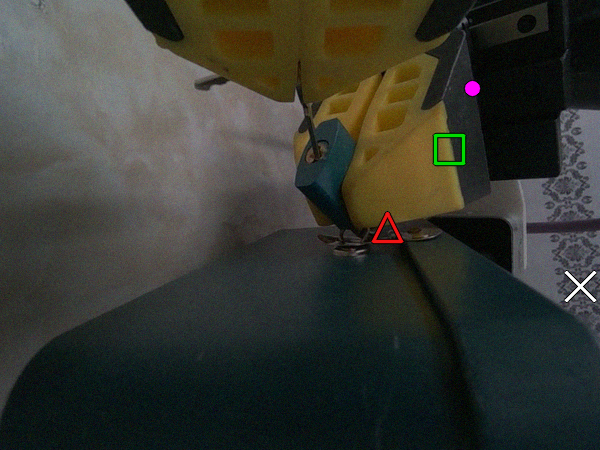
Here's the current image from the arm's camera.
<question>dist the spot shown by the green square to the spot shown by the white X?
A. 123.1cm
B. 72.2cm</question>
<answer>B</answer>
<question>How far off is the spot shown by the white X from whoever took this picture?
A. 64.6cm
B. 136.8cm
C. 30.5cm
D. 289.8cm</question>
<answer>A</answer>
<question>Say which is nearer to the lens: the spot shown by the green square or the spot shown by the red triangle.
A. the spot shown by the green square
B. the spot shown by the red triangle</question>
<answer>A</answer>
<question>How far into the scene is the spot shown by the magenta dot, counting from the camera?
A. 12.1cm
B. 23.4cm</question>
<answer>A</answer>
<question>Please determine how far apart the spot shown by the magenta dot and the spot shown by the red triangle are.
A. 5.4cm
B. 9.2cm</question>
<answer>A</answer>
